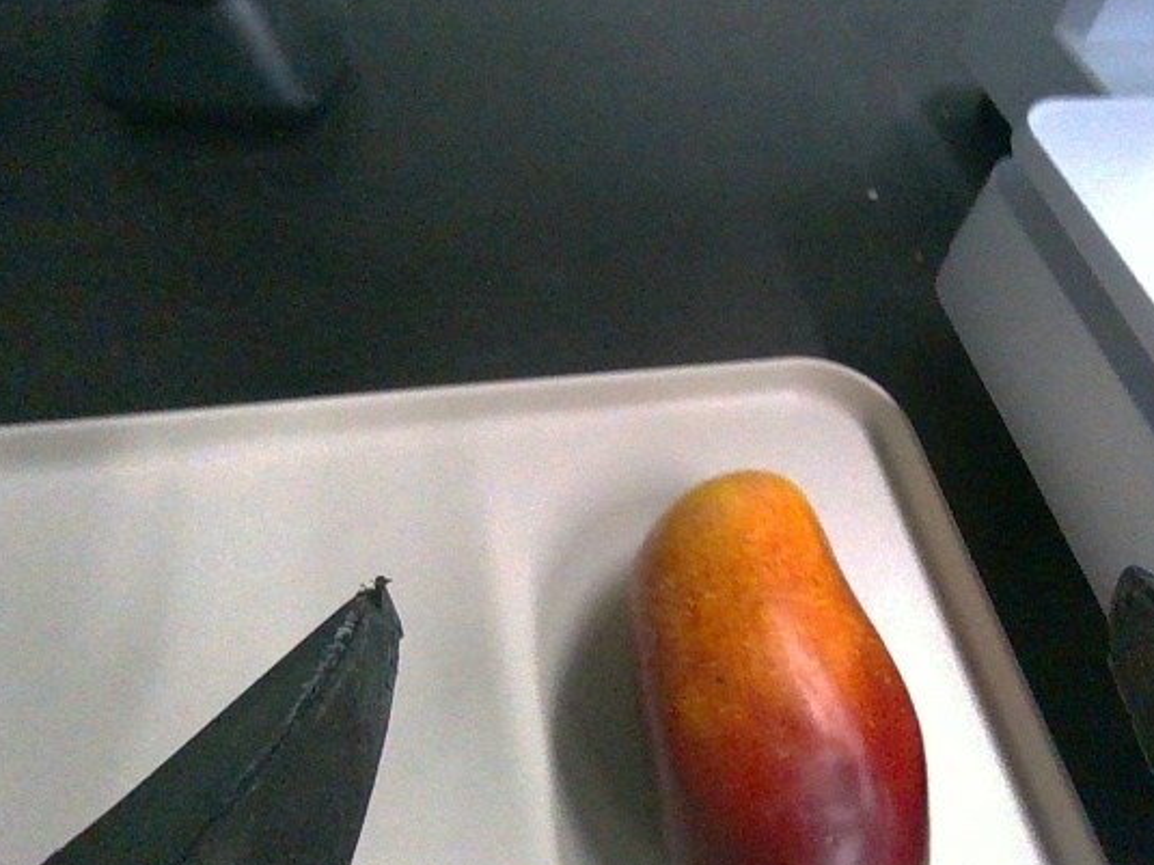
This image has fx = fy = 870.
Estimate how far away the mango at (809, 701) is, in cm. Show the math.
Physical size: about 5.5 cm
Edges: (651, 732), (903, 683)
Size in pixels = sqrt((903 - 651)^2 + (732 - 683)^2) = 257 px
Depth = focal length * physical size / size in pixels = 870 * 5.5 / 257 = 18.6 cm
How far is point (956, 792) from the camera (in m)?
0.224
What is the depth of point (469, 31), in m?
0.414
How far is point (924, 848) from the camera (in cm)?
17.4
